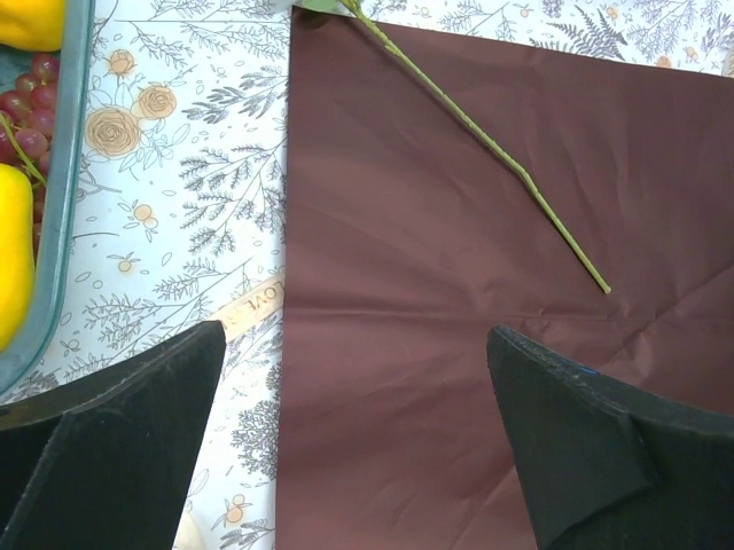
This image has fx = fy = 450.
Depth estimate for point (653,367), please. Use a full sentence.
The distance from the camera to point (653,367) is 0.439m.
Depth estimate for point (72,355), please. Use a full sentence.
The distance from the camera to point (72,355) is 0.316m.
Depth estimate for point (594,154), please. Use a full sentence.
The distance from the camera to point (594,154) is 0.445m.
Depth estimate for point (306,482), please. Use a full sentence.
The distance from the camera to point (306,482) is 0.344m.
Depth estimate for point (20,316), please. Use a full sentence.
The distance from the camera to point (20,316) is 0.245m.
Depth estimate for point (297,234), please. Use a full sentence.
The distance from the camera to point (297,234) is 0.361m.
